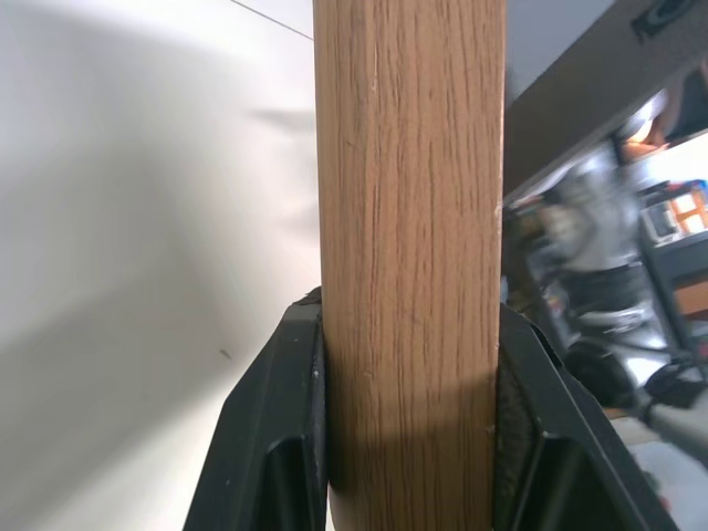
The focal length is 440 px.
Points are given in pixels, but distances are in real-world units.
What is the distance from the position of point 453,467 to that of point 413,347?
0.02m

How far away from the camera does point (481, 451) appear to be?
0.07 meters

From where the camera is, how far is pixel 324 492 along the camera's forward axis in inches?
2.62

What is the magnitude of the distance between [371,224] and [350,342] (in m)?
0.02

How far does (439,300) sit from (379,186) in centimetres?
1.9

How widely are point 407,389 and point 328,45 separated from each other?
55mm

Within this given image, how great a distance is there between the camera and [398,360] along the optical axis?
66 mm

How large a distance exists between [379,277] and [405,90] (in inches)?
1.12

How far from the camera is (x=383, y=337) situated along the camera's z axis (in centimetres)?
6.6

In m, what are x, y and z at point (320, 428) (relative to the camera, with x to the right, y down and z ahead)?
(-0.005, 0.024, 0.065)

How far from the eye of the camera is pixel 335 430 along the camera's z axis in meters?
0.07

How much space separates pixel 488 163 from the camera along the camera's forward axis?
0.07 meters

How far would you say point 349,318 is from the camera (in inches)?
2.65

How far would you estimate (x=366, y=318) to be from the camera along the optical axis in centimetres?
6.6

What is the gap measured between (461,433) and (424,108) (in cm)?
5.0

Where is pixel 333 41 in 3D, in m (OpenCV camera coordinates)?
(-0.003, -0.035, 0.067)

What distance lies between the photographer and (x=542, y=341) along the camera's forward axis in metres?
0.08

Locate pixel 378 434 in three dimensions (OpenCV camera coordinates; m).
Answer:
(0.004, 0.026, 0.068)
